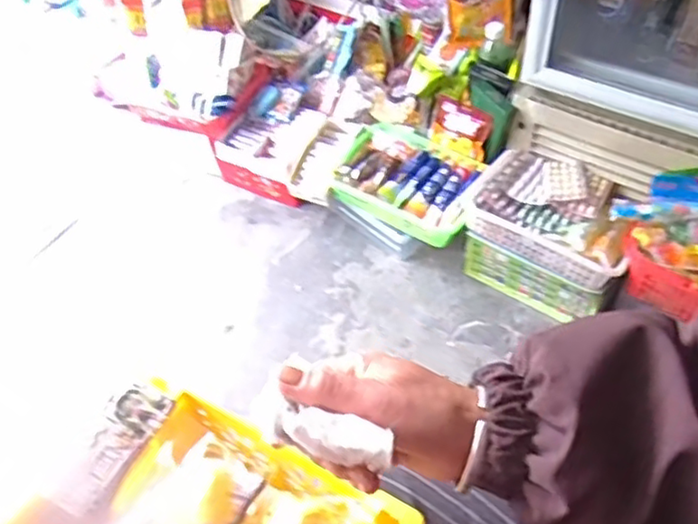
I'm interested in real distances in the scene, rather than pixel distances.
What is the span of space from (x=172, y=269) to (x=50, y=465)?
0.390m

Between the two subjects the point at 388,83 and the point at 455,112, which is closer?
the point at 455,112

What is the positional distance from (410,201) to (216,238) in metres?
0.386

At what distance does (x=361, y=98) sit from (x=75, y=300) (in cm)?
65.1

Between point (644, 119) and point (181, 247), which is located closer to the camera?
point (644, 119)

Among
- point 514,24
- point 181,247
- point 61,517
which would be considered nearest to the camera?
point 61,517

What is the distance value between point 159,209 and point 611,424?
1136 millimetres

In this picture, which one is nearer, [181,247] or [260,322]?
[260,322]

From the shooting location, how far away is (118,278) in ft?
4.015

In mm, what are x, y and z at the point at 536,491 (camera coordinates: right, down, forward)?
(97, 119, 343)

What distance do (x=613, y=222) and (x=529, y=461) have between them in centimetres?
73.7

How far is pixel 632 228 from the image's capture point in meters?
0.981

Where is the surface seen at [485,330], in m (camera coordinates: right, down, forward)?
(0.228, 0.114, 1.108)

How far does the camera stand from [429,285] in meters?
1.161

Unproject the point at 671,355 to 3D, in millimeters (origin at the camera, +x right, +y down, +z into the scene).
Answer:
(166, 48, 340)

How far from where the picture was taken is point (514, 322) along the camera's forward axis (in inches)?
44.05

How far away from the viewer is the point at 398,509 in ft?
1.380

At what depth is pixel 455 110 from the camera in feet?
3.814

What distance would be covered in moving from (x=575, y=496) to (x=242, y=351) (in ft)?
2.834

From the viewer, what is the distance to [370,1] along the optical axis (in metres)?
1.364

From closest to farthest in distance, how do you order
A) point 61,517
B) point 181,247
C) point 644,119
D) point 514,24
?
point 61,517 → point 644,119 → point 514,24 → point 181,247

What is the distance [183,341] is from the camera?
1166mm

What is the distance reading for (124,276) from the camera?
1.224 m
